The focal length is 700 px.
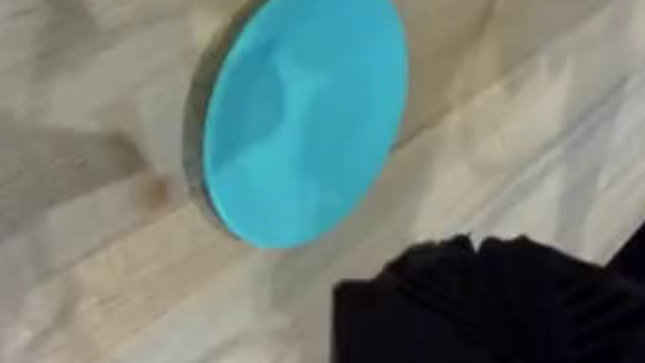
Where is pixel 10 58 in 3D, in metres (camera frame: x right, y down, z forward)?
(-0.085, -0.033, 0.191)

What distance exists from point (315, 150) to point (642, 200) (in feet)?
1.780

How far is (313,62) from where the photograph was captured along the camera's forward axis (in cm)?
27.2

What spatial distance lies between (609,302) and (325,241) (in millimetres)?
187

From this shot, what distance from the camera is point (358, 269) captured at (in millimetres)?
364

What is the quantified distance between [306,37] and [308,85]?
20 mm

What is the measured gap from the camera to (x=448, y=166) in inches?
15.55

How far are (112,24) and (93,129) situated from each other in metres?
0.033

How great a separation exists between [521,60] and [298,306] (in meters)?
0.199

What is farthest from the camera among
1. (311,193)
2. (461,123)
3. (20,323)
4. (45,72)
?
(461,123)

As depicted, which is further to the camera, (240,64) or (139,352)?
(139,352)

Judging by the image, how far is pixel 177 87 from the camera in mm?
235

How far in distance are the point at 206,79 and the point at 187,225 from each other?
5.6cm

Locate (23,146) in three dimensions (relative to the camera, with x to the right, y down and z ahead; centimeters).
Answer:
(-8.7, -1.0, 20.2)

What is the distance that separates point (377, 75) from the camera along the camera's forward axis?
304 mm

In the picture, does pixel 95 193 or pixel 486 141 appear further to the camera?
pixel 486 141

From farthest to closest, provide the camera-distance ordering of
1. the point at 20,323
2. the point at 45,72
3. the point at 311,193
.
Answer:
the point at 311,193
the point at 20,323
the point at 45,72

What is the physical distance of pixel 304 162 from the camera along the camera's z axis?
0.291 m

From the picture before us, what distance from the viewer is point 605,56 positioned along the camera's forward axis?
1.664ft

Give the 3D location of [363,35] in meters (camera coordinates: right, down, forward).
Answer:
(0.017, -0.059, 0.287)

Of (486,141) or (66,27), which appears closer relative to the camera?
(66,27)

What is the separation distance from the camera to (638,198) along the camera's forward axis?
71.3cm

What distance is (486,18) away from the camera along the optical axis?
367 millimetres
